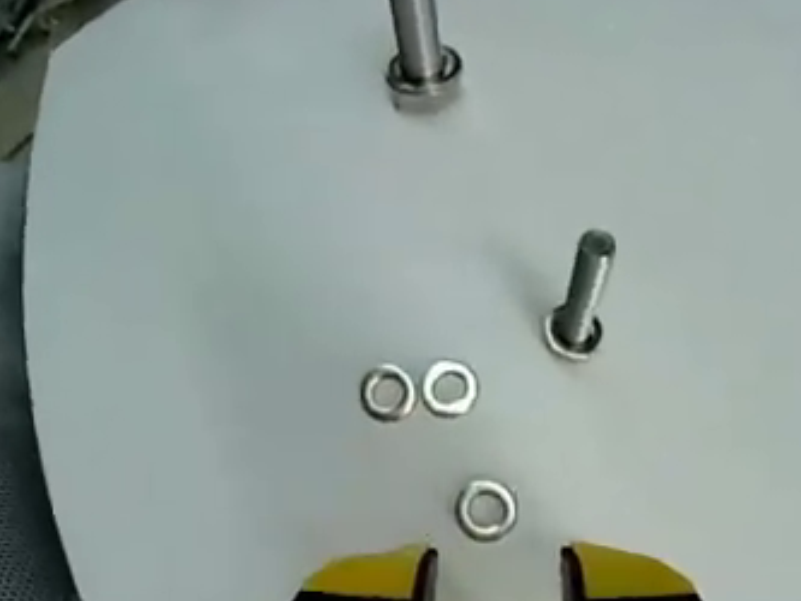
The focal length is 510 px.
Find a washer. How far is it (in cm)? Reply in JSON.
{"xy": [482, 489], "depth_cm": 15.1}
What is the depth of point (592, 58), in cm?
23.5
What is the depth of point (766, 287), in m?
0.176
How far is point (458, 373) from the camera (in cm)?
16.8
